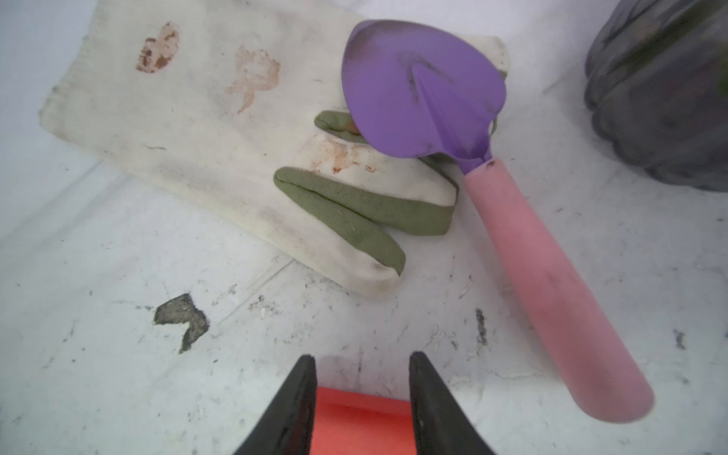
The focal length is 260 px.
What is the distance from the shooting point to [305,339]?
0.425ft

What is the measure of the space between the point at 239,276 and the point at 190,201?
5.3 cm

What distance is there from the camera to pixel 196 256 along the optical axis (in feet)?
0.47

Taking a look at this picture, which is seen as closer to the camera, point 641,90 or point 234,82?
point 641,90

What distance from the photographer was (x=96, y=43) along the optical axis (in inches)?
6.52

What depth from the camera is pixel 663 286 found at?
11.7cm

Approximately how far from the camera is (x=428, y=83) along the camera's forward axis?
118 mm

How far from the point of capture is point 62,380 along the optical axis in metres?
0.14

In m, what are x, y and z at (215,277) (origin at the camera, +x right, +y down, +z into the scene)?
(-0.079, 0.030, 0.140)

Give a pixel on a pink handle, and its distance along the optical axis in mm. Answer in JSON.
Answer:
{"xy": [557, 292], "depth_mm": 96}

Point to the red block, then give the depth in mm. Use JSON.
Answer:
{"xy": [360, 421], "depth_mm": 109}

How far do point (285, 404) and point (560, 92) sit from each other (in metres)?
0.18

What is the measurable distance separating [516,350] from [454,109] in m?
0.11

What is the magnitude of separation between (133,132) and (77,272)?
8.3cm

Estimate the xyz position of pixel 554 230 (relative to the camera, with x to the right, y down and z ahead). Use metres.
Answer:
(0.096, 0.005, 0.126)

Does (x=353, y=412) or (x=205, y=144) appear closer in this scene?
(x=353, y=412)

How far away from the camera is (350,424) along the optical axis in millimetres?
109

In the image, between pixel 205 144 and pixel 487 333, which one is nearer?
pixel 487 333

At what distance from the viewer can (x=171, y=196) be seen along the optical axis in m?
0.15
